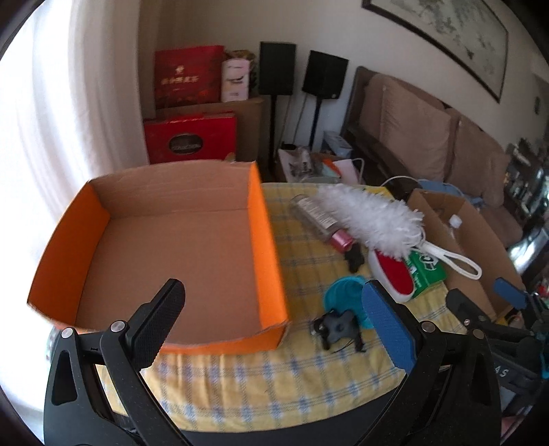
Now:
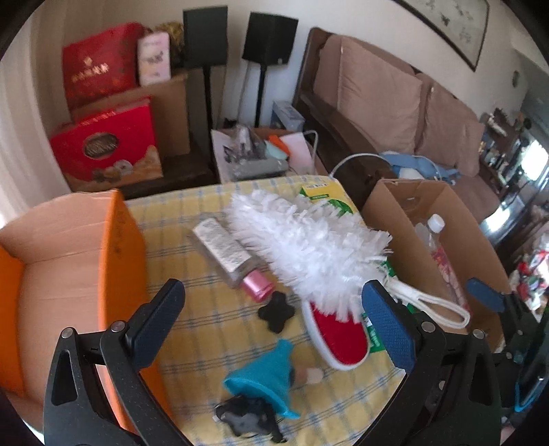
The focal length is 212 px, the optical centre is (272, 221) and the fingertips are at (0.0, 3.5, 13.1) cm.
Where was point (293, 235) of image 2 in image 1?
[368, 205]
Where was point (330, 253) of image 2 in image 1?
[390, 214]
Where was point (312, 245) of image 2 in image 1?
[379, 210]
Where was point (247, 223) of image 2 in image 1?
[334, 201]
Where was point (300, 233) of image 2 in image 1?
[371, 204]
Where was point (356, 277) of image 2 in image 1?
[406, 229]
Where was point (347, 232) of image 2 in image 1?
[399, 204]
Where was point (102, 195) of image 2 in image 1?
[234, 165]
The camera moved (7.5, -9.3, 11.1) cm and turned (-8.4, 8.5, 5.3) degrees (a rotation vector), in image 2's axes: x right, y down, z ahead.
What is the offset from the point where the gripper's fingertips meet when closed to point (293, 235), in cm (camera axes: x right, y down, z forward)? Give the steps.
Same point in image 1: (368, 205)
Lens distortion: small
Without the rotation = (368, 205) rotated by (8.4, -8.5, -5.3) degrees = (331, 168)
Shift in y = 168 - 235 = -67 px
Pixels from centre = 168 - 221 = -53 px
Depth = (focal length * move down - pixels from centre * move ahead) / shift = (212 * (-9.3) - (-53) * 11.1) / (-67) = (-1971.6 - (-588.3)) / (-67) = -1383.3 / (-67) = 20.6 cm
Right of the camera = (x - centre x) * depth / focal length = (293 - 272) * 20.6 / 212 = 2.0 cm
Down from the camera = (y - centre y) * depth / focal length = (235 - 221) * 20.6 / 212 = 1.4 cm
From the fingertips = (right, down, depth) - fingertips = (2.0, 1.4, 20.6) - (0.0, 3.5, 13.1) = (2.0, -2.1, 7.5) cm
Between the fingers? no
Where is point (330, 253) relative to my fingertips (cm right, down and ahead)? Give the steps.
Same point in image 1: (390, 214)
Lens distortion: large, but it has little effect on this depth
Without the rotation = (390, 214) rotated by (8.4, -8.5, -5.3) degrees = (351, 175)
Shift in y = 175 - 253 = -78 px
Pixels from centre = 175 - 221 = -46 px
Depth = (focal length * move down - pixels from centre * move ahead) / shift = (212 * (-9.3) - (-46) * 11.1) / (-78) = (-1971.6 - (-510.6)) / (-78) = -1461 / (-78) = 18.7 cm
Right of the camera ≈ 5.3 cm
Down from the camera ≈ 2.9 cm
From the fingertips = (right, down, depth) - fingertips = (5.3, 2.9, 18.7) - (0.0, 3.5, 13.1) = (5.3, -0.6, 5.6) cm
Between the fingers? no
